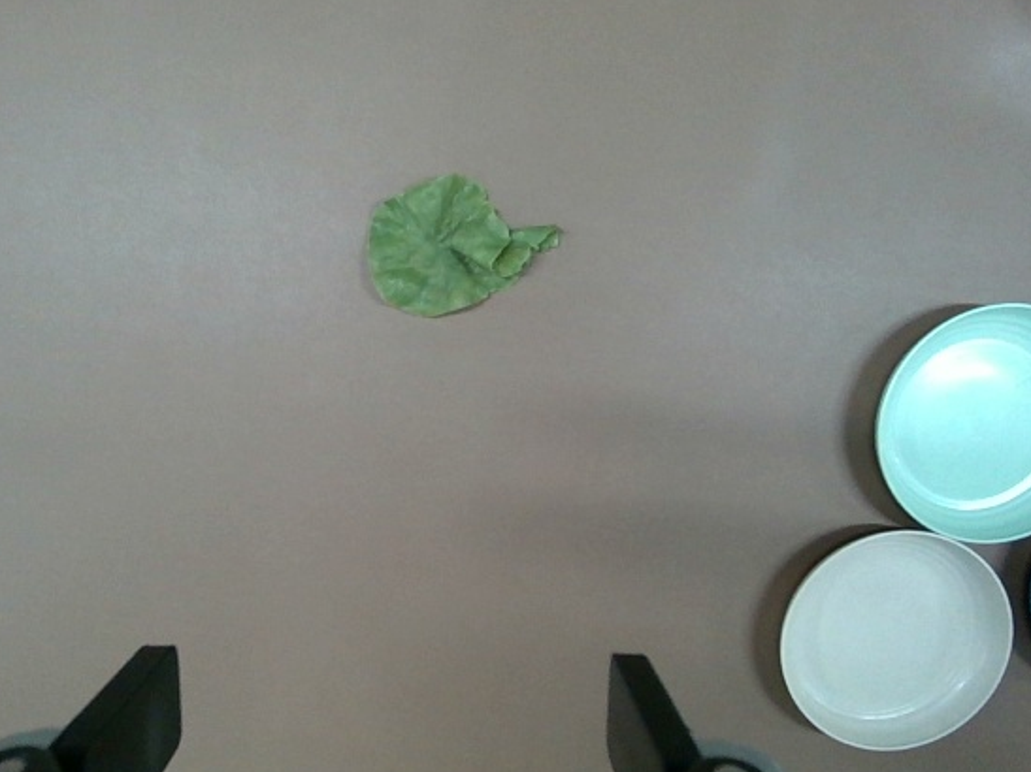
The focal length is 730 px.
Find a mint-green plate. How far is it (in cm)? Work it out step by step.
Position in the image: (956, 428)
Edge pixels: (957, 317), (957, 537)
Size in the image = 537 - 317 = 220 px
Physical size ≈ 18.4 cm
Depth = focal length * physical size / size in the image = 730 * 18.4 / 220 = 61.1 cm
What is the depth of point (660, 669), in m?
0.641
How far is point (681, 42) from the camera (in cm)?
57.0
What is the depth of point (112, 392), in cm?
60.2
